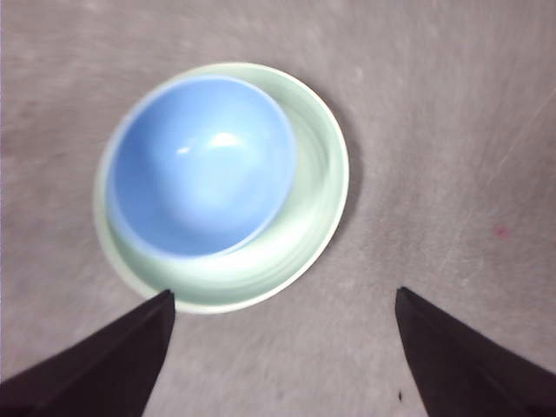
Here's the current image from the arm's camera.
- what depth is the bowl at
A rough figure will do. Tell me briefly.
- I'd estimate 334 mm.
- Determine the physical width of the bowl. A rough figure will do. Tell me briefly.
- It's about 137 mm across.
- What's the length of the vector from the bowl at column 201, row 162 to the plate at column 304, row 226? A rough figure will do. Tell me briefly.
- About 106 mm.
- depth from camera for the plate
A rough figure will do. Tell me briefly.
- Around 301 mm.
